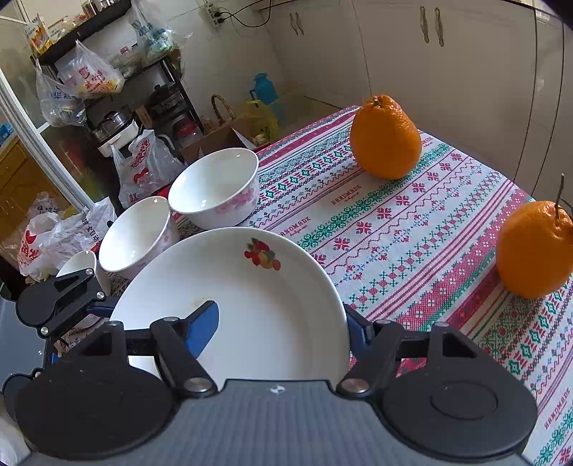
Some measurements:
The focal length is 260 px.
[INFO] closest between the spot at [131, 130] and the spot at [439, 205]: the spot at [439, 205]
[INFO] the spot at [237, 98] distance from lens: 156 cm
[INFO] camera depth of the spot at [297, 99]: 153 cm
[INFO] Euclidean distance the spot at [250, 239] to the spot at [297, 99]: 166 cm
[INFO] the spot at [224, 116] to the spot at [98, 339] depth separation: 147 cm
